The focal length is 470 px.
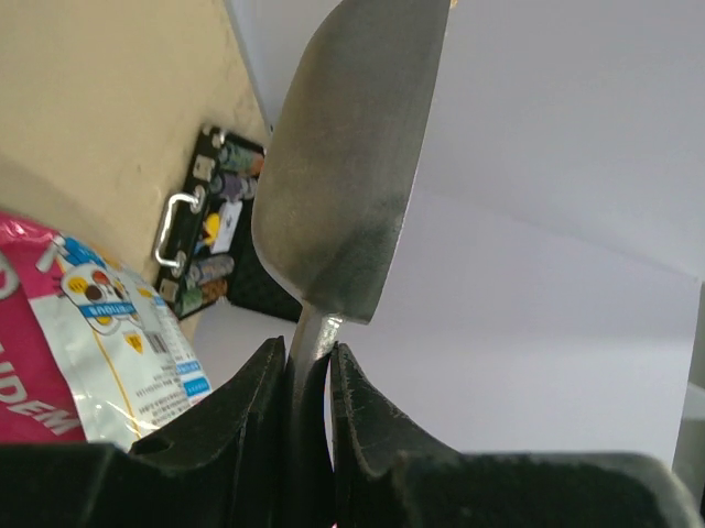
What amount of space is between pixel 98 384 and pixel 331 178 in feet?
0.828

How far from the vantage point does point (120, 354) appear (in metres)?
0.310

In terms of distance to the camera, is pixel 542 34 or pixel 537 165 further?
pixel 537 165

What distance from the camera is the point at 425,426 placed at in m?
0.915

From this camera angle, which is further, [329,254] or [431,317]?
[431,317]

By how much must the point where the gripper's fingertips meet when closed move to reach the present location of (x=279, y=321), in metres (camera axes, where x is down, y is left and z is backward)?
(0.090, 0.133, -0.791)

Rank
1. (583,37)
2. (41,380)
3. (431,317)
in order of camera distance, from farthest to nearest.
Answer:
(431,317), (583,37), (41,380)

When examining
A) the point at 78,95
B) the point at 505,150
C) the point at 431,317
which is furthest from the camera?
the point at 431,317

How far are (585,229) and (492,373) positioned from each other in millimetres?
337

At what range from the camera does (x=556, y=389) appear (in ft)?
3.068

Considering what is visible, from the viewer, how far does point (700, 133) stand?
605 mm

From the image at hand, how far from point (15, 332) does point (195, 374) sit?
0.486 ft

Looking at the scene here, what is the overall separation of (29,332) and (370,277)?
0.856ft

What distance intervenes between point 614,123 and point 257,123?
22.05 inches

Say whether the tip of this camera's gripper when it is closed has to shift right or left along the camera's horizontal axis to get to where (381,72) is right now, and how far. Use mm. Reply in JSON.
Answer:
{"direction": "right", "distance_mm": 21}

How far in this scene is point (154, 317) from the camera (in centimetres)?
37.2

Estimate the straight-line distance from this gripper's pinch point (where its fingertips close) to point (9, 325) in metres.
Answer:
0.235

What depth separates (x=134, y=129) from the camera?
0.498m

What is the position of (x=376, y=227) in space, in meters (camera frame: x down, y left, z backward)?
(-0.009, -0.006, -0.116)

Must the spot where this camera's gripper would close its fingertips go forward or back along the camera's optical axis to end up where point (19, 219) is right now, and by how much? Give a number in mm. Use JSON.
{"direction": "forward", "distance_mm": 155}

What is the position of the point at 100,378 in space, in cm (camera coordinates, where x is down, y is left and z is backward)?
(7.3, 16.1, -29.3)

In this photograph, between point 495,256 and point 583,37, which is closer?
point 583,37

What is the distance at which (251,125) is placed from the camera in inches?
32.36

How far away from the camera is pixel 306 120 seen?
121 mm

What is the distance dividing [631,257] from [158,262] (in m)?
0.912

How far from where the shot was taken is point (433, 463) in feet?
0.107

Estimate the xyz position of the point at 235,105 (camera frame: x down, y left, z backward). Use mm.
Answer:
(-246, 182, -724)
